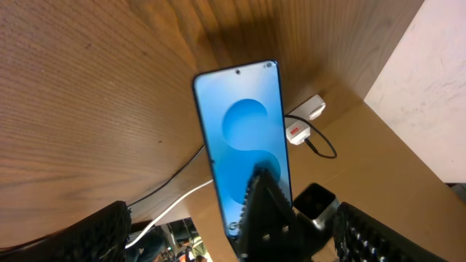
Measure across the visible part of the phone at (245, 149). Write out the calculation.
True span ≈ 7.1 cm
Edge pixels: (209, 157), (285, 141)
Span in the image = √((285 - 209)² + (157 - 141)²) = 78 px
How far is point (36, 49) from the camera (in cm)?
13.4
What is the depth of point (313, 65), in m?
0.366
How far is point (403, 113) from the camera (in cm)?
68.6
